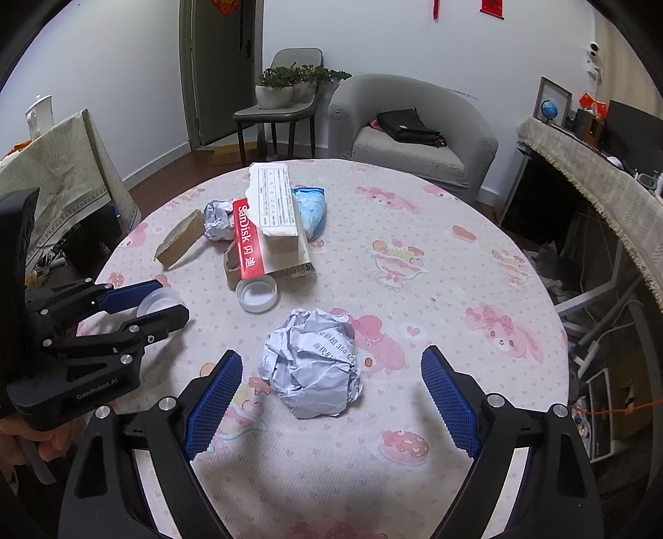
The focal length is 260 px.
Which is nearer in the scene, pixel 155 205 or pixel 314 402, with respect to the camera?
pixel 314 402

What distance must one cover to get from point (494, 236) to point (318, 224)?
0.217 metres

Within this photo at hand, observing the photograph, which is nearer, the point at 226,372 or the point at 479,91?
the point at 226,372

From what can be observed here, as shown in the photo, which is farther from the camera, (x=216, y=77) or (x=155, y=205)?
(x=216, y=77)

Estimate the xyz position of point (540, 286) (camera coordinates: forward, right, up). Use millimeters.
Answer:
(211, 231, -7)

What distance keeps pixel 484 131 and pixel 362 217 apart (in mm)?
920

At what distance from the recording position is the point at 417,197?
0.309m

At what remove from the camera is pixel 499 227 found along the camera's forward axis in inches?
48.56

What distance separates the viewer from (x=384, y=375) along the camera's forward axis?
0.150 metres

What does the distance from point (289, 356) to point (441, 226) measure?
22.7cm

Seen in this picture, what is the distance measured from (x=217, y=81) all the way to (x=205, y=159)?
3.084 ft

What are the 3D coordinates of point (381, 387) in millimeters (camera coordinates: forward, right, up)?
(145, 31, -66)

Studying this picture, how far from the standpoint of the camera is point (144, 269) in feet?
0.656

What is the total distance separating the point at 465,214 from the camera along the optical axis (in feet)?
0.959

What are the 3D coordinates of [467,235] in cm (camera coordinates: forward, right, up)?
(25.9, 15.6, 5.0)

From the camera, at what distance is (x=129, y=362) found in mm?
90

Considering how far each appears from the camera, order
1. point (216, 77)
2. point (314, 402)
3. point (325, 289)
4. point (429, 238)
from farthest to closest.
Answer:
point (216, 77) → point (429, 238) → point (325, 289) → point (314, 402)

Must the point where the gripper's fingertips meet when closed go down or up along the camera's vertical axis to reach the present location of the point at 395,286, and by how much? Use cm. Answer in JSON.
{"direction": "up", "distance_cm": 3.1}

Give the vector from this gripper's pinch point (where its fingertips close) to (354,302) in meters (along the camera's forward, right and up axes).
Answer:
(0.059, 0.016, 0.019)

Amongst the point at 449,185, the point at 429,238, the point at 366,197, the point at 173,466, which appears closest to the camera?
the point at 173,466

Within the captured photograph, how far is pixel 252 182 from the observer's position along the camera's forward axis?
0.542 feet

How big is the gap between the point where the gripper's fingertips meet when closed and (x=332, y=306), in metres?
0.059

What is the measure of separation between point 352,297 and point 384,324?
3.2cm

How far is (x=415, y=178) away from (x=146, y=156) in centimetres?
218.4

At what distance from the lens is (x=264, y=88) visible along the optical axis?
3.446 feet

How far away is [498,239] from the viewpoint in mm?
262

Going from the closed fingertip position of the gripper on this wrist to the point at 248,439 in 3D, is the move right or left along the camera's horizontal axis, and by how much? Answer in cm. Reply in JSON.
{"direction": "left", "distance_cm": 4.7}
